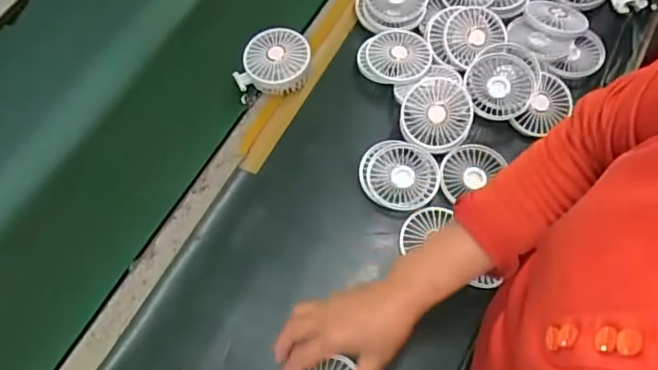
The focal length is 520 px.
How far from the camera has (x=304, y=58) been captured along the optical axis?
0.679m

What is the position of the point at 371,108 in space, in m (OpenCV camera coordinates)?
(0.057, -0.102, 0.693)

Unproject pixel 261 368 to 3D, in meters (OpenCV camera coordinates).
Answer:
(-0.076, 0.207, 0.584)

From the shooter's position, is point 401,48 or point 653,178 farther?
point 401,48

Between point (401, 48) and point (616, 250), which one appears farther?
point (401, 48)

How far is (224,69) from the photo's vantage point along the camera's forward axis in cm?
94.1

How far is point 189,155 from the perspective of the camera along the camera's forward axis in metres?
1.008

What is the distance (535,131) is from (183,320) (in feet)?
1.622

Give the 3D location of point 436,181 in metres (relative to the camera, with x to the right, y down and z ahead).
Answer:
(0.132, -0.005, 0.638)

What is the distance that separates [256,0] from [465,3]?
1.145ft

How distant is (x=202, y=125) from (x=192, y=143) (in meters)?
0.041

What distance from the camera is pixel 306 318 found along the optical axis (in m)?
0.513

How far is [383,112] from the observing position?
69.0 centimetres

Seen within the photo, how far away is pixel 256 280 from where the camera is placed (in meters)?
0.617

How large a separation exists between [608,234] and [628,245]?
0.73 inches

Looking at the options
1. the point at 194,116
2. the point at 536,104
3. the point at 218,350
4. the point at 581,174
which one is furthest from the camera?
the point at 194,116

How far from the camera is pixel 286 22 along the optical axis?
902mm

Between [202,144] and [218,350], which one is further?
[202,144]

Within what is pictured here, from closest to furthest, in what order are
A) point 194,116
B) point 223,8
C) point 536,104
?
point 536,104 < point 223,8 < point 194,116

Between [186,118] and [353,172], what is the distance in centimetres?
44.6

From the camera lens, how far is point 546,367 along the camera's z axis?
274mm

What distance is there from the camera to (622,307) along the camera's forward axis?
244 millimetres

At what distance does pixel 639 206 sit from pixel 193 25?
0.788m
